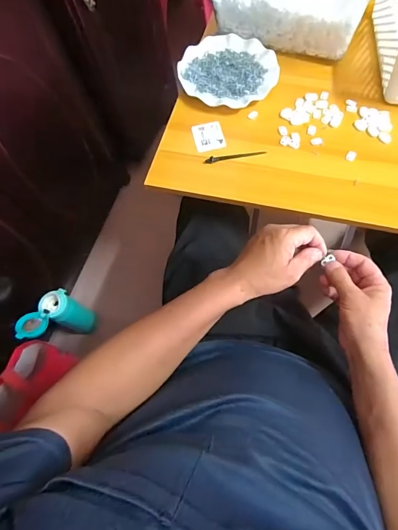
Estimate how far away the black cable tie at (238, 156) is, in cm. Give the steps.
Opposite edges: (203, 162), (265, 151)
Real size ≈ 10.6 cm
Apparent size = √((265 - 203)² + (162 - 151)²) = 63 px
Focal length ≈ 340 px
Depth = focal length · real size / apparent size = 340 · 10.6 / 63 = 57.2 cm
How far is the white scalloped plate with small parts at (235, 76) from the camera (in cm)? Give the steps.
Opposite edges: (177, 71), (280, 71)
Real size ≈ 19.7 cm
Apparent size = 280 - 177 = 103 px
Depth = focal length · real size / apparent size = 340 · 19.7 / 103 = 65.0 cm
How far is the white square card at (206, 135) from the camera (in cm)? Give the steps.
Opposite edges: (193, 140), (223, 133)
Real size ≈ 5.4 cm
Apparent size = √((223 - 193)² + (140 - 133)²) = 31 px
Depth = focal length · real size / apparent size = 340 · 5.4 / 31 = 59.2 cm
